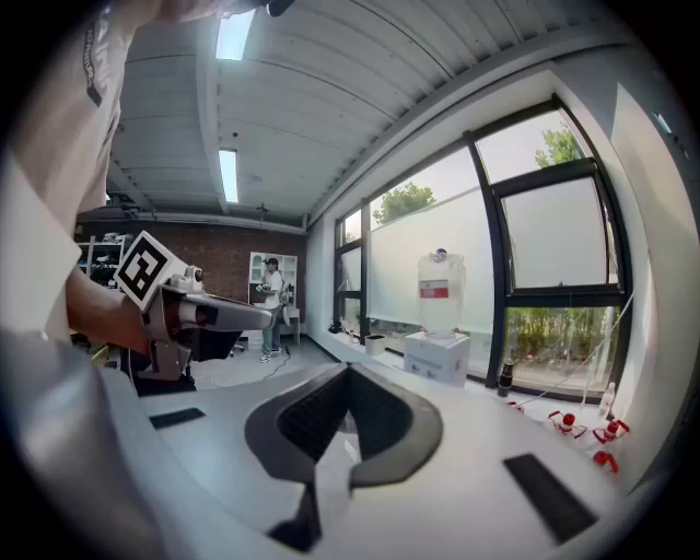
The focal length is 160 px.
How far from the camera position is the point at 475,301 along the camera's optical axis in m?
1.182

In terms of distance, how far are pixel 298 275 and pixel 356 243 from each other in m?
1.800

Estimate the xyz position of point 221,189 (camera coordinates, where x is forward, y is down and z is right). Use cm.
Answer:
(220.9, -158.5, -226.3)

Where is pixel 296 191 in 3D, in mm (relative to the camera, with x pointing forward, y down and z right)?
(2760, -1651, -1021)

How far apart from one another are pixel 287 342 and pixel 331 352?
120.7 centimetres

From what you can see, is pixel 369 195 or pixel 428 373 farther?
pixel 369 195

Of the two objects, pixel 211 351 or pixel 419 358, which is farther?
pixel 419 358

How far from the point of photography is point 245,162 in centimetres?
181.9

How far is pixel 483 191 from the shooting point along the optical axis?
1.024 meters

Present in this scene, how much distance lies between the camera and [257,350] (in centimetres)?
265.6

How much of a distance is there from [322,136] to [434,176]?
1387mm

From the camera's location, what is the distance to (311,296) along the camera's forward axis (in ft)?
11.673

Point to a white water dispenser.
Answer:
[438, 353]

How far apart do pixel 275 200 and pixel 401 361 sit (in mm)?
3513

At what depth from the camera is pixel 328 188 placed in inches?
107.14

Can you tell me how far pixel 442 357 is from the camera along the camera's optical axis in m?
0.723

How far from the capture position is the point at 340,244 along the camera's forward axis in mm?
3224

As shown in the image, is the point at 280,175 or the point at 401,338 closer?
the point at 401,338
